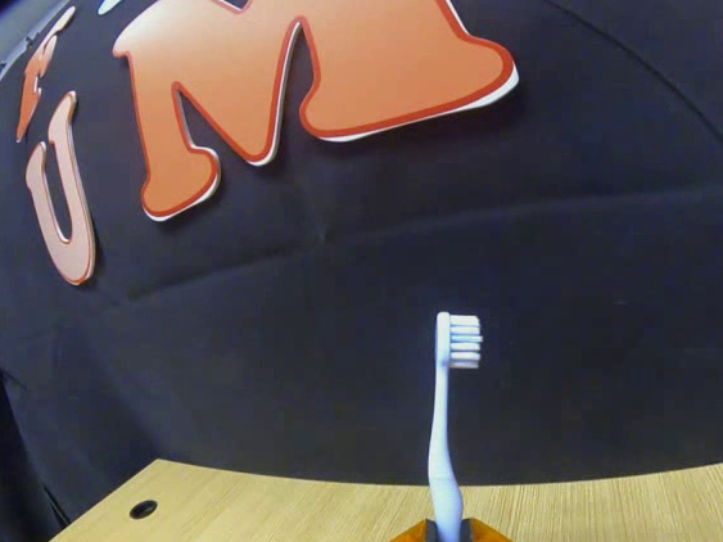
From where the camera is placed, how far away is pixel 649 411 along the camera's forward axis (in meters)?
0.261

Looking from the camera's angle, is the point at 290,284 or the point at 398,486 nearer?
the point at 290,284

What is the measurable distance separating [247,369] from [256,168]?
9.73 inches

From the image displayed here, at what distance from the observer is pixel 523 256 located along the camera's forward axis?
0.890 ft

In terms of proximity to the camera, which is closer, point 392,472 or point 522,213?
point 522,213

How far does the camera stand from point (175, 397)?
0.548m

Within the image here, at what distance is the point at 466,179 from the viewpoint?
27.0cm

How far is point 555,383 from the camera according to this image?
29.2 cm

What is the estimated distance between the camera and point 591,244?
9.70 inches

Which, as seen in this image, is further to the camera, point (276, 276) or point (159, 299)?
point (159, 299)

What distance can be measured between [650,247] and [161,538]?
66.9cm

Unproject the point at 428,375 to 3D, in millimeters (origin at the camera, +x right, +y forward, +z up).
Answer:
(57, 342, -103)

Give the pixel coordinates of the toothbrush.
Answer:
[447,454]

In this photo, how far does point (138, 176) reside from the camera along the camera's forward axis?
0.419 metres

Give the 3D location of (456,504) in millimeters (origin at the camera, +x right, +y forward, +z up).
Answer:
(31, 119, -92)

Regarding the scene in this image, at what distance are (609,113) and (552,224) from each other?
0.317 feet

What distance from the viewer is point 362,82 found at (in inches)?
10.90

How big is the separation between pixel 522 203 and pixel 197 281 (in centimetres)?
33.5
